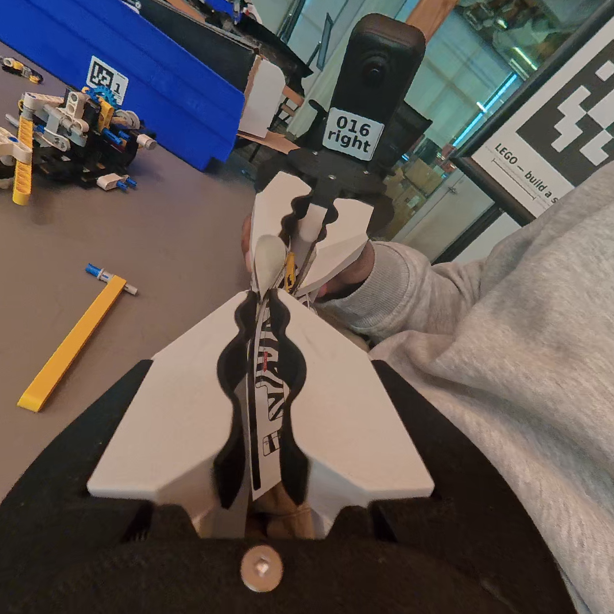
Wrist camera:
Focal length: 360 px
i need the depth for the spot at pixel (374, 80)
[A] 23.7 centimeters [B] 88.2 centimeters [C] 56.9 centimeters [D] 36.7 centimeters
[A]
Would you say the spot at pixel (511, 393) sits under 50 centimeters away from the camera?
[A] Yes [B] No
[A]
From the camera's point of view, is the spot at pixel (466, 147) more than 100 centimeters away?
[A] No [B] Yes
[A]
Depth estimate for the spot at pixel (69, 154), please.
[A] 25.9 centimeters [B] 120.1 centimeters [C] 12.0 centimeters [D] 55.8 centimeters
[A]
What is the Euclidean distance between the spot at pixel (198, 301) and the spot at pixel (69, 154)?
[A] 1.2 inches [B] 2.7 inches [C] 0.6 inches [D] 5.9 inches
[D]
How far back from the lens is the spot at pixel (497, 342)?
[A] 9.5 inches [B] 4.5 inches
[A]
